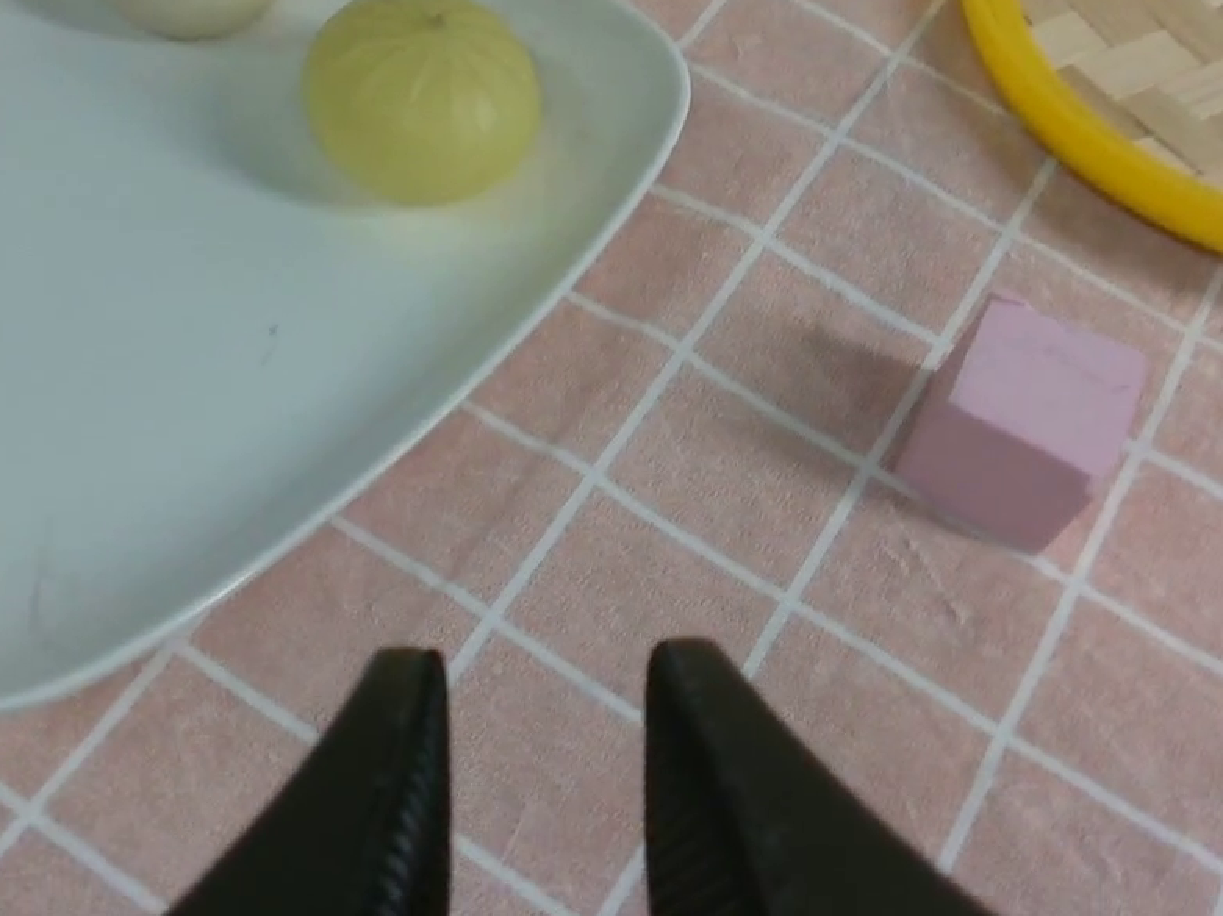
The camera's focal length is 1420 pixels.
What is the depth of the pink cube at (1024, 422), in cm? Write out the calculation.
Physical size ~ 4.7 cm
Endpoints: (975, 527), (1071, 325)
Size in the image = sqrt((1071 - 975)**2 + (527 - 325)**2) = 224 px
Depth = focal length * physical size / size in the image = 1420 * 4.7 / 224 = 29.8 cm
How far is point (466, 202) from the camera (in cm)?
33.2
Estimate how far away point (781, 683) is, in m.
0.283
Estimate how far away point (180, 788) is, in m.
0.261
